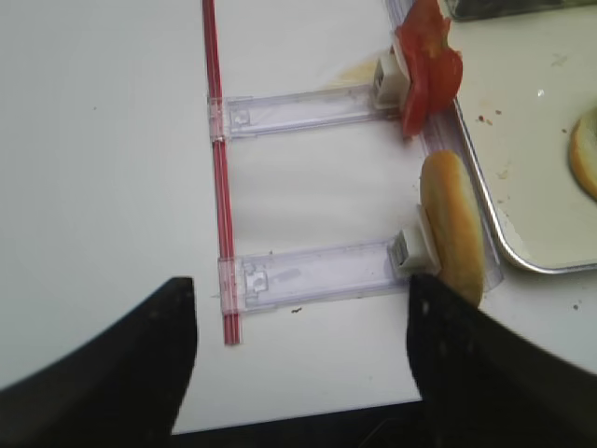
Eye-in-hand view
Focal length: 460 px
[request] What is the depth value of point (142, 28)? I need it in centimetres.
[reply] The camera is 41.4 cm from point (142, 28).
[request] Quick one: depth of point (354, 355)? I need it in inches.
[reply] Looks like 11.7 in.
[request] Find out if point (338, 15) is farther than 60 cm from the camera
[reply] no
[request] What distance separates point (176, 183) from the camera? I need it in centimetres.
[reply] Roughly 35.1 cm.
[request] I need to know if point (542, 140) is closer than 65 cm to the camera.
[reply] yes
